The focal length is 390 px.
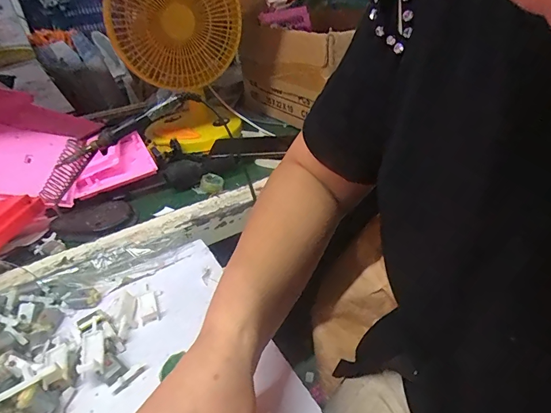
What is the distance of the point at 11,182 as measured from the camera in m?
0.575

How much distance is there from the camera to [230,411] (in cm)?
20.5

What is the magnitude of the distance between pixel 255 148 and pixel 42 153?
349 millimetres

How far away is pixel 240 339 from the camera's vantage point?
0.232 m

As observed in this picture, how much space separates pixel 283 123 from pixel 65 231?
18.31 inches

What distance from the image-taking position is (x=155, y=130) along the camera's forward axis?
72.5 cm

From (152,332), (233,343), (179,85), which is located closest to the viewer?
(233,343)

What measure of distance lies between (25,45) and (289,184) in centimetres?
195.3

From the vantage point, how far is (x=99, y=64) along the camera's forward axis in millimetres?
1973

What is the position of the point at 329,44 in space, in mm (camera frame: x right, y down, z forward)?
(86, -259, 619)

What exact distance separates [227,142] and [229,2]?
235 mm

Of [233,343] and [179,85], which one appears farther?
[179,85]

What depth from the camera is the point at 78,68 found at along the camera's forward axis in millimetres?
1775

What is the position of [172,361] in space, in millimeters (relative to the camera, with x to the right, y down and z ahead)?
(-90, 136, 341)

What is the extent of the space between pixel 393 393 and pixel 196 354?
23.0 centimetres

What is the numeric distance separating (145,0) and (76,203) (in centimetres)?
32.7

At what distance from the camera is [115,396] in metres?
0.332

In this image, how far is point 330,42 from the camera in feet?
2.029

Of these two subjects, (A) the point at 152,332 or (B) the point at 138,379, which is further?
(A) the point at 152,332

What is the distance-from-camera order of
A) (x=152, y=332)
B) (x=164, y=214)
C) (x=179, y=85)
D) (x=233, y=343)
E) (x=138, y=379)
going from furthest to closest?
(x=179, y=85)
(x=164, y=214)
(x=152, y=332)
(x=138, y=379)
(x=233, y=343)

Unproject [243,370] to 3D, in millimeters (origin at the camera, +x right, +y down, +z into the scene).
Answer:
(-18, 93, 221)

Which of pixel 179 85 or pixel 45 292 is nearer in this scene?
pixel 45 292

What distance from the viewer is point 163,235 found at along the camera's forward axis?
500 millimetres
